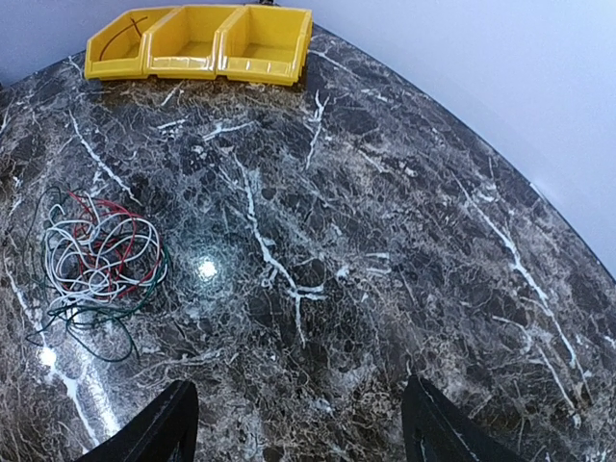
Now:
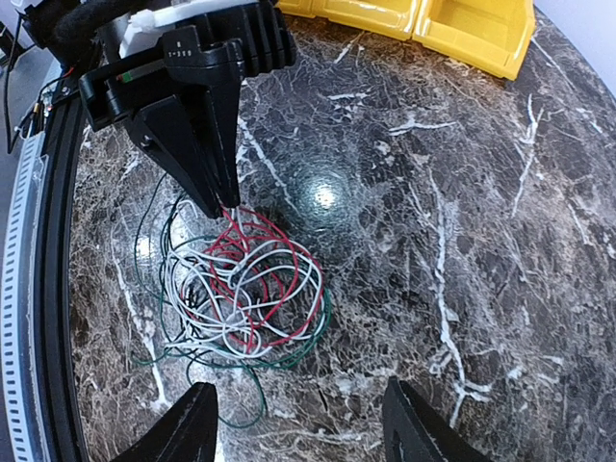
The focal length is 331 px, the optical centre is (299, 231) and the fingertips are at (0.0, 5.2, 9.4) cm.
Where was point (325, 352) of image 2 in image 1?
[172, 290]
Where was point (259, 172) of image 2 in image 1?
[110, 185]
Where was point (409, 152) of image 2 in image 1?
[218, 147]
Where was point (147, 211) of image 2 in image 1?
[30, 230]
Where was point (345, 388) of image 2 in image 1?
[194, 314]
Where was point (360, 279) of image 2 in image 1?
[190, 234]
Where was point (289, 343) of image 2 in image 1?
[144, 291]
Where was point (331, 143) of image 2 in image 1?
[160, 155]
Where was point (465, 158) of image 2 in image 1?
[262, 141]
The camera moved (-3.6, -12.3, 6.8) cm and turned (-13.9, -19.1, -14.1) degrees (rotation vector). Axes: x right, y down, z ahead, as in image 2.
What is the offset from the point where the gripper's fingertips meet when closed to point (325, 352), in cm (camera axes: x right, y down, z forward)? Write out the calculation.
Match in image 1: (172, 290)
Lens distortion: small
Without the rotation = (172, 290) rotated by (13.9, 19.1, 14.1) degrees = (288, 191)
Shift in y = 191 - 352 = -161 px
Pixels from centre = 191 - 231 = -40 px
Depth = (focal length * move down - pixels from centre * move ahead) / shift = (331 * (-12.3) - (-40) * 6.8) / (-161) = (-4071.3 - (-272)) / (-161) = -3799.3 / (-161) = 23.6 cm
Right of the camera: about 2.0 cm
Down from the camera: about 9.0 cm
From the fingertips = (right, down, depth) - fingertips = (2.0, 9.0, 23.6) - (0.0, 5.2, 9.4) = (2.0, 3.8, 14.2) cm
Between the fingers? no
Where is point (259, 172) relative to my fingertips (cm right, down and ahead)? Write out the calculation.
Match in image 1: (110, 185)
Lens distortion: too large to triangulate
Depth by eye: about 28.9 cm
Right of the camera = (x - centre x) * depth / focal length = (259 - 299) * 28.9 / 331 = -3.5 cm
Down from the camera = (y - centre y) * depth / focal length = (172 - 231) * 28.9 / 331 = -5.2 cm
From the fingertips = (right, down, depth) - fingertips = (-3.5, -5.2, 28.9) - (0.0, 5.2, 9.4) = (-3.5, -10.4, 19.5) cm
Between the fingers? no
